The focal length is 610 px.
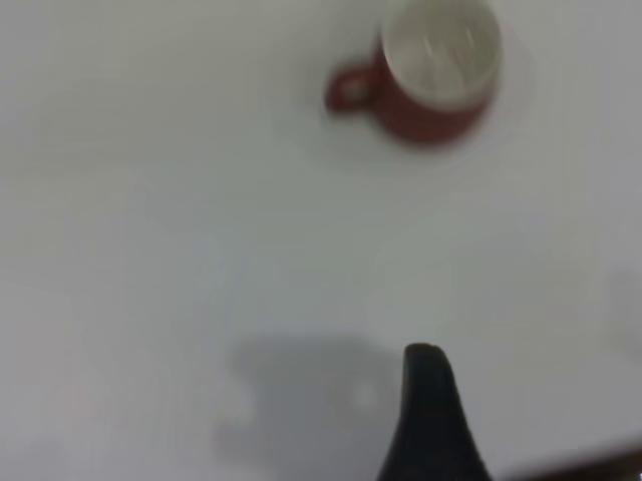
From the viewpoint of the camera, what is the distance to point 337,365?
44.4cm

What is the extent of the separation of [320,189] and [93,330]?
195 millimetres

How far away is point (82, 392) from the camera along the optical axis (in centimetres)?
44.2

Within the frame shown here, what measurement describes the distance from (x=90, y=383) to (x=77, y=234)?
109mm

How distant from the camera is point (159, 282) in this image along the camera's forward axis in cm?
45.4

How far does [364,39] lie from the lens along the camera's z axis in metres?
0.483

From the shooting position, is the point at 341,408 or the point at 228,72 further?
the point at 228,72

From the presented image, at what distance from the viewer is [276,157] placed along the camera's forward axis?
468mm

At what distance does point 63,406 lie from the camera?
44.0cm

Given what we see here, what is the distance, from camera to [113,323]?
449 millimetres

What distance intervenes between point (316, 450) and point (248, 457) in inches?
1.89

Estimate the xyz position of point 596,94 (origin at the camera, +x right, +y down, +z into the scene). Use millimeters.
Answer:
(205, -118, 475)

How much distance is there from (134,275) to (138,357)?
6.0cm

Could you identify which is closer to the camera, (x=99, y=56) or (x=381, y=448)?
(x=381, y=448)

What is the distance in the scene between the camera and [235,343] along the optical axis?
17.59 inches

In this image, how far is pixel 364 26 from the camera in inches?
19.06

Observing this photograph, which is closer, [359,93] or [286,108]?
[359,93]

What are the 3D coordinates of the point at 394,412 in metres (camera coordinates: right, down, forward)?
(0.048, 0.118, 0.439)

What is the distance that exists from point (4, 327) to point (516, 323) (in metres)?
0.371

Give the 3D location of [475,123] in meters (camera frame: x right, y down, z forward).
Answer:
(0.110, -0.092, 0.457)

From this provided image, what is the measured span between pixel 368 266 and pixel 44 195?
0.813 feet
